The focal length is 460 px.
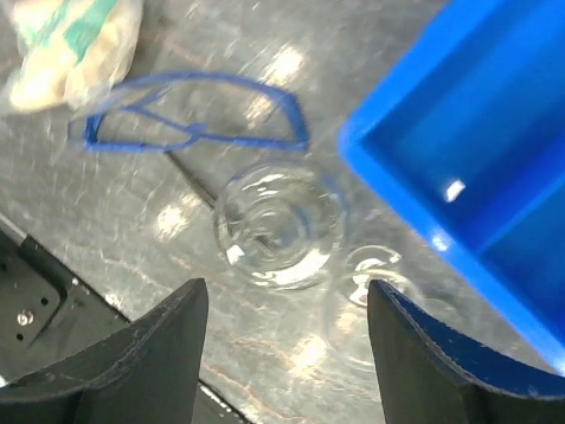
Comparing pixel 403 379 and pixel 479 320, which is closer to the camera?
pixel 403 379

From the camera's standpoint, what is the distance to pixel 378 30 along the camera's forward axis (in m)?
0.27

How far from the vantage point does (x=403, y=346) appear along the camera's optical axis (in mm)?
100

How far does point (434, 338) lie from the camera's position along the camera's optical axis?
0.09 meters

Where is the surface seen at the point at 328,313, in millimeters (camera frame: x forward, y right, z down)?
(314, 32, 69)

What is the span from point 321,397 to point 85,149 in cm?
24.0

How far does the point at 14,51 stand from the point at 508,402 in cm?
36.3

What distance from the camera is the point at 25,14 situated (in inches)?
11.33

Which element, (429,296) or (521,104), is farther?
(429,296)

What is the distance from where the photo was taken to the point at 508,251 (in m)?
0.28

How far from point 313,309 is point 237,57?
172 mm

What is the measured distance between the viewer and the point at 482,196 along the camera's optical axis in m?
0.28

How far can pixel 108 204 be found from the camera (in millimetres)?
328

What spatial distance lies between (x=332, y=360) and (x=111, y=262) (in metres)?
0.17

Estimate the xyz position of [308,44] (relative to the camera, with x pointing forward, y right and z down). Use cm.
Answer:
(28.2, 1.6, -10.1)

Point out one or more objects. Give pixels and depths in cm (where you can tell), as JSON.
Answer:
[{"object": "round clear glass vessel", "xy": [277, 225]}, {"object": "small crumpled packet", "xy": [64, 39], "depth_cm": 26.3}]

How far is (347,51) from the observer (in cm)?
27.9
